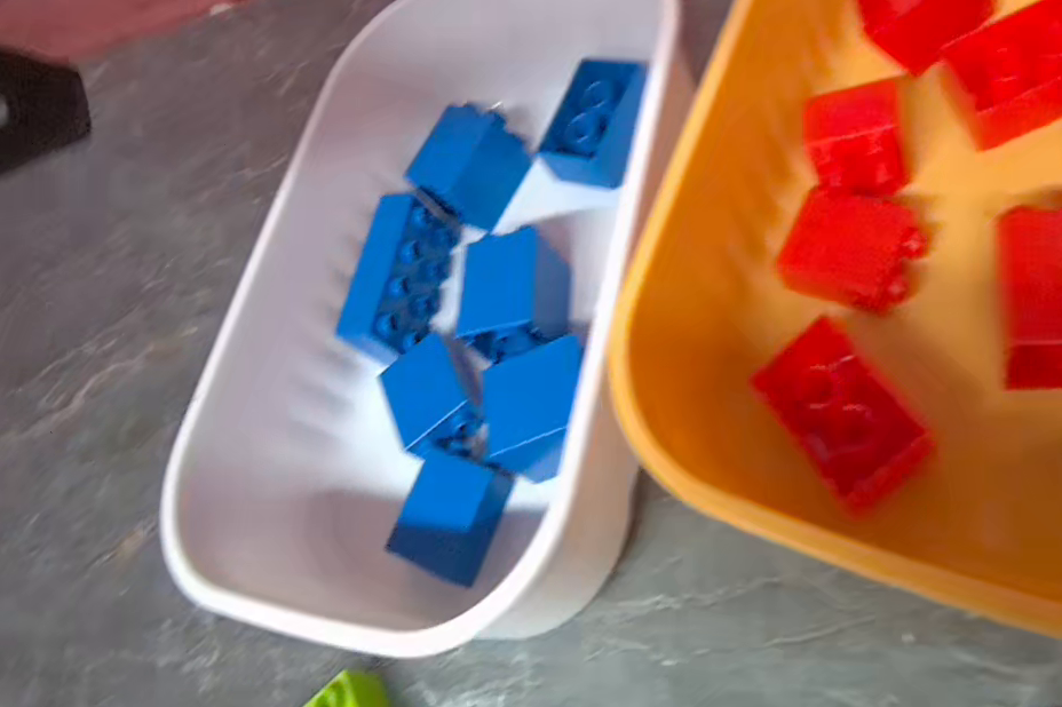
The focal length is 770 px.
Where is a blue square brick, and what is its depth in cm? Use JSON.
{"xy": [475, 161], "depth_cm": 32.6}
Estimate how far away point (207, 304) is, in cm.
41.3
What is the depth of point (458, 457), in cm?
28.4
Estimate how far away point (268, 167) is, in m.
0.44
